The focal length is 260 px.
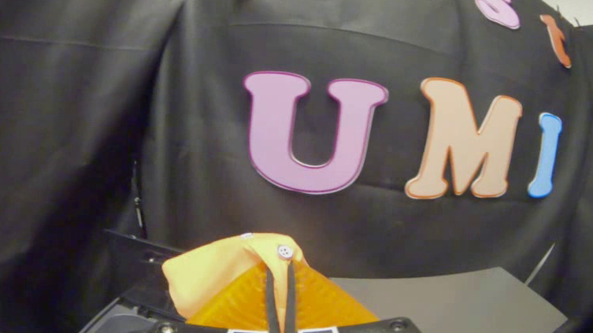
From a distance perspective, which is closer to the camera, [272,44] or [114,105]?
[114,105]

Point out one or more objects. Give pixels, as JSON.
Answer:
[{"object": "grey tabletop", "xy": [468, 320]}, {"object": "yellow-orange garment", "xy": [216, 276]}]

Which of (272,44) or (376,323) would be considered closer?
(376,323)

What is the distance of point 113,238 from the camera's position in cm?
35.2

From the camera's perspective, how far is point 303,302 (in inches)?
3.72

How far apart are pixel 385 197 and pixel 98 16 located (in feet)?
2.464

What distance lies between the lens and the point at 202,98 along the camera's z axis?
57.4 centimetres

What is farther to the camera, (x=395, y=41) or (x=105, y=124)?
(x=395, y=41)

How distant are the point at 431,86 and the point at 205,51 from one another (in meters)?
0.540

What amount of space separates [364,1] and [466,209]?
638mm

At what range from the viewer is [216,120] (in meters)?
0.586

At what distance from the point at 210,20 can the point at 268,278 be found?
663 millimetres

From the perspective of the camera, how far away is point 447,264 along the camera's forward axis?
1.902 ft

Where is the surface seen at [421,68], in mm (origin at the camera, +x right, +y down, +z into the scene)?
(286, -250, 495)

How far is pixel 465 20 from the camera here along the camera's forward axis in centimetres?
46.2

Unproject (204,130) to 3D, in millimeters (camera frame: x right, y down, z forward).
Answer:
(-222, -99, 589)

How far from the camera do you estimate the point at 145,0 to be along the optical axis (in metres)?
0.383

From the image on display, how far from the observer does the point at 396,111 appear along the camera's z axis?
520mm
